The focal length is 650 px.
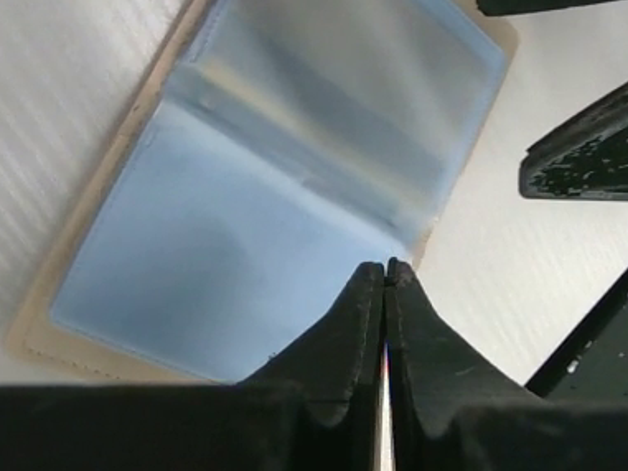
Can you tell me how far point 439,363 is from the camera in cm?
8.7

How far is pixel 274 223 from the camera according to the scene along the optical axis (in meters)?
0.19

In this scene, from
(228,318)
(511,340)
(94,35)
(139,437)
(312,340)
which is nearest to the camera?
(139,437)

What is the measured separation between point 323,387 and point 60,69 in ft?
0.38

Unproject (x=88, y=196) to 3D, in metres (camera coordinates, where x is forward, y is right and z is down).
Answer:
(0.165, -0.055, -0.010)

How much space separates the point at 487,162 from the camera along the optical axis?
0.747 ft

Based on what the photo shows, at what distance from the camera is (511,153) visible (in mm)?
233

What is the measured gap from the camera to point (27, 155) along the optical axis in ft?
0.52

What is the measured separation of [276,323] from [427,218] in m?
0.06

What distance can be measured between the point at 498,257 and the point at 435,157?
0.05 metres

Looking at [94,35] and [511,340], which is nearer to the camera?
[94,35]

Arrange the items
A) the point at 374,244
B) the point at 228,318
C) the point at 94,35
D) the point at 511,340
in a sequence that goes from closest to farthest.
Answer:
1. the point at 94,35
2. the point at 228,318
3. the point at 374,244
4. the point at 511,340

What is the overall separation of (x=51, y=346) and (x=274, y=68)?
91mm

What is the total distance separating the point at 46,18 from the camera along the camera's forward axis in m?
0.15

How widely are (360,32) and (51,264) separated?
0.346 feet

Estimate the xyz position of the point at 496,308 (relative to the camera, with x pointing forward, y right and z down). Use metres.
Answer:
(0.242, 0.070, 0.028)

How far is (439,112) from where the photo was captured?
0.21 metres

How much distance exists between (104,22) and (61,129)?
0.03 metres

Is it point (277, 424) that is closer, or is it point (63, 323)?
point (277, 424)

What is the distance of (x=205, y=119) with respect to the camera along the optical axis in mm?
172

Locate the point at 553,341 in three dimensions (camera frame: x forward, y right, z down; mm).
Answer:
(261, 99, 44)

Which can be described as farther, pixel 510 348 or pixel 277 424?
pixel 510 348

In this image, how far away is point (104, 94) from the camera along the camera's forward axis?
0.16m
